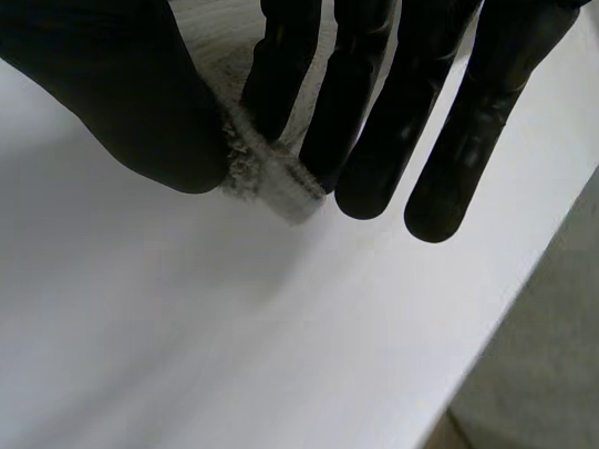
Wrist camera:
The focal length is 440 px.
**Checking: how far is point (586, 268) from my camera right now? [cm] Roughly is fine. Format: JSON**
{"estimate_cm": 77}

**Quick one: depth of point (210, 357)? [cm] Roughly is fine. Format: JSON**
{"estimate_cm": 21}

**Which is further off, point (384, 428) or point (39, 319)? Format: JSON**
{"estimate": "point (384, 428)"}

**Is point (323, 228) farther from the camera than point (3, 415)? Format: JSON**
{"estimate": true}

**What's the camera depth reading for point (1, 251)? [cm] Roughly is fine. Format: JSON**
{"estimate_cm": 17}

